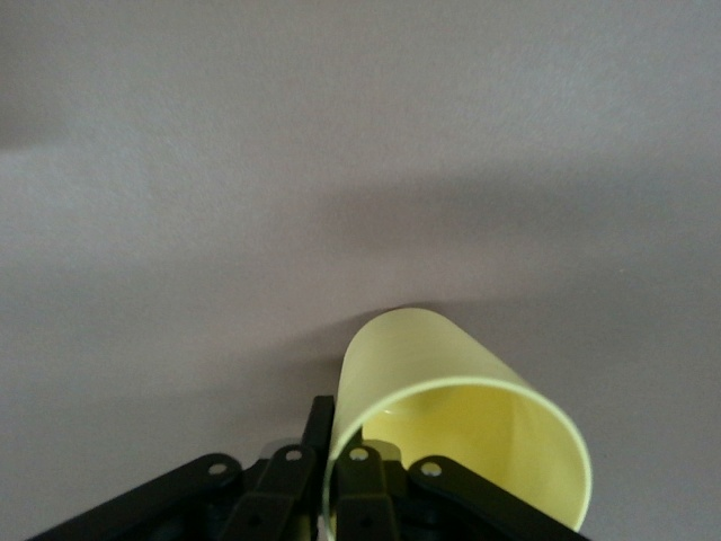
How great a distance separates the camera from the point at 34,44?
0.556 ft

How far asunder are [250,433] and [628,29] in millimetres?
244

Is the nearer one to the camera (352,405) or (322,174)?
(352,405)

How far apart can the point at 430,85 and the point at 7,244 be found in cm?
19.1

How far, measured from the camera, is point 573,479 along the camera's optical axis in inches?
5.35

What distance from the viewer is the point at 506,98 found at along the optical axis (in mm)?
184

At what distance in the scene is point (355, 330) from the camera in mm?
201

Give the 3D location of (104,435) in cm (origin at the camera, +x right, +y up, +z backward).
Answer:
(-12.2, -7.5, -20.3)

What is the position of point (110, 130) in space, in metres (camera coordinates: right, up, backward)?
(-0.104, 0.059, -0.177)

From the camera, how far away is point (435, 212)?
192mm

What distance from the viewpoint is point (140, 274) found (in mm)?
189

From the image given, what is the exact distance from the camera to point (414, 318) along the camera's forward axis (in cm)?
18.5

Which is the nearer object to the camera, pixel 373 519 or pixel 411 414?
pixel 373 519

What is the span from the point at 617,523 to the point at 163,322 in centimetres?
25.4

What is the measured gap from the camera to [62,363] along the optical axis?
0.639 ft

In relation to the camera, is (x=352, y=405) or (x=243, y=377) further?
(x=243, y=377)

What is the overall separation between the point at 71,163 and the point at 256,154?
0.250 feet

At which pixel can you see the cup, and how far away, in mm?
(451,383), 120 mm
